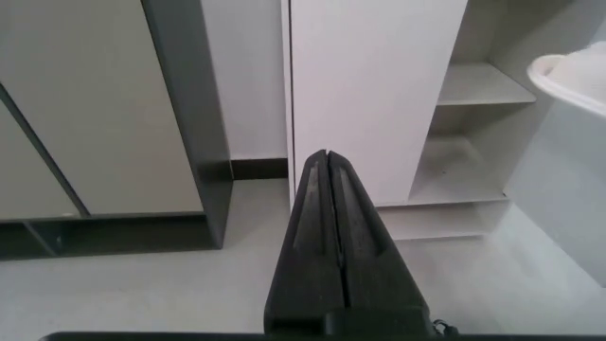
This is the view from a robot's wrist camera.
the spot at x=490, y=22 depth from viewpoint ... 24.0 in.
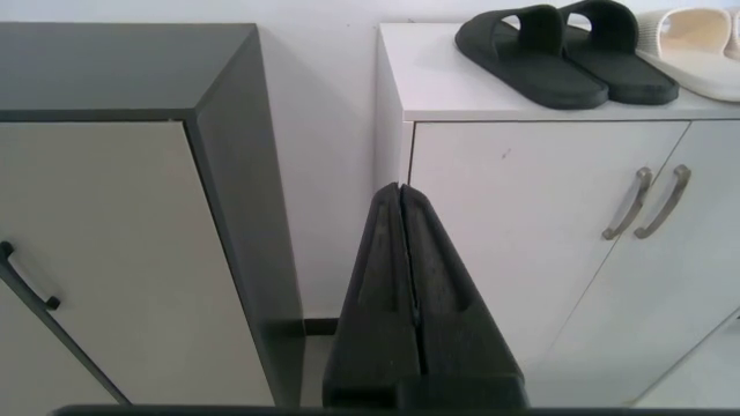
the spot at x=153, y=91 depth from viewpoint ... 10.9 in.
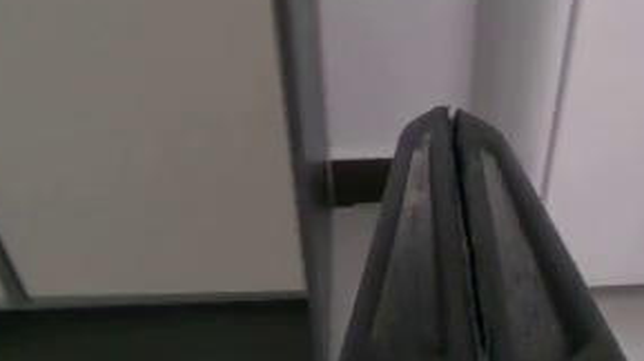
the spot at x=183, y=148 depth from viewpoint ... 18.4 in.
